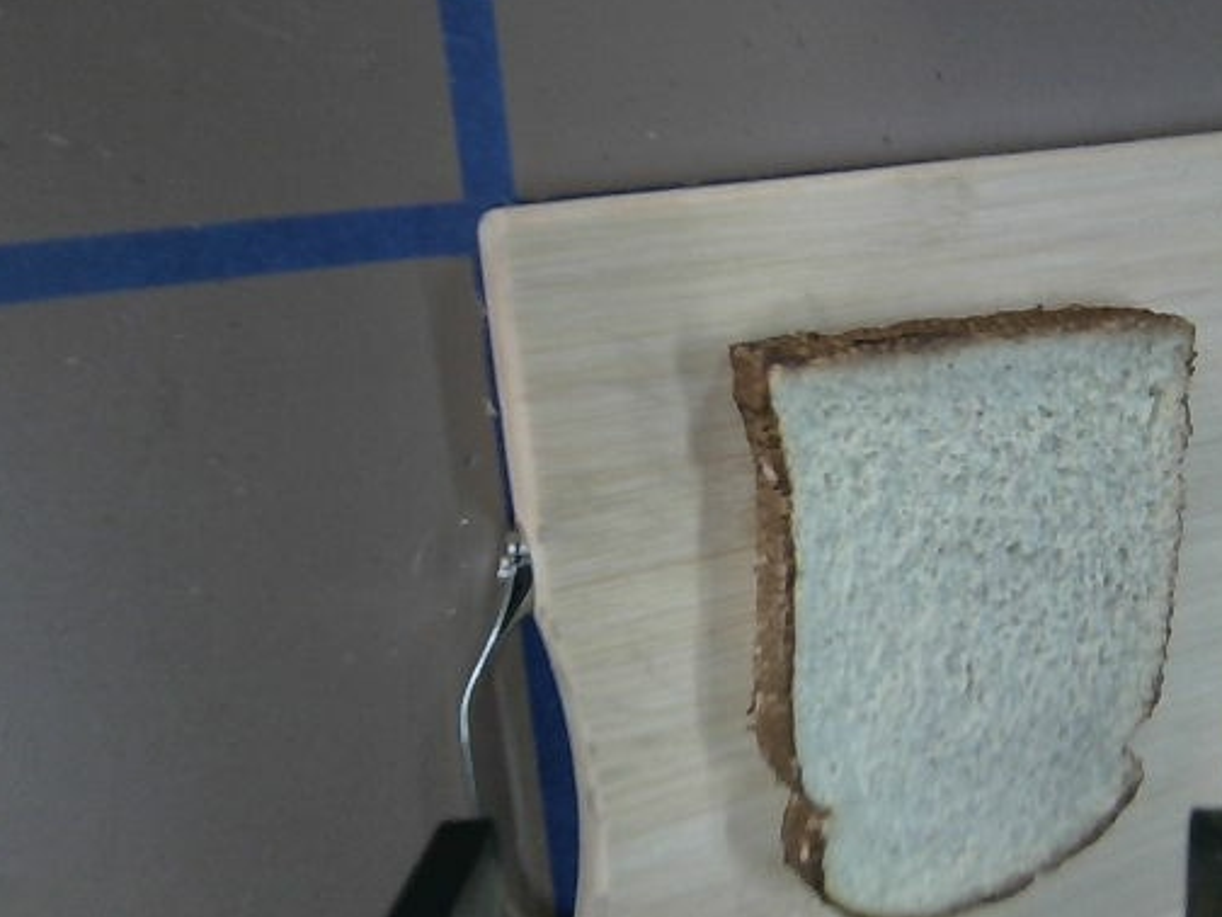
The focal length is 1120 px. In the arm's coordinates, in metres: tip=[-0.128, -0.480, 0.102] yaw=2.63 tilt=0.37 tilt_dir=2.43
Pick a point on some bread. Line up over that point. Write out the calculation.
Bread: pixel (971, 479)
Where the gripper would land: (669, 651)
Offset right in the picture: about 0.066 m
Offset up in the picture: about 0.034 m
Picture right, in the arm's axes = (cos(yaw), sin(yaw)) = (cos(2.63), sin(2.63)) = (-0.872, 0.490)
Picture up, in the arm's axes = (-sin(yaw), cos(yaw)) = (-0.490, -0.872)
Move = offset right * picture right + offset up * picture up = 0.066 * (-0.872, 0.490) + 0.034 * (-0.490, -0.872) = (-0.074, 0.003) m
Target = tip + move = (-0.128, -0.480) + (-0.074, 0.003) = (-0.202, -0.477) m
Distance to move = sqrt((-0.074)^2 + 0.003^2) = 0.074 m
Already lined up (within 0.02 m)? 0.074 >= 0.02, so no
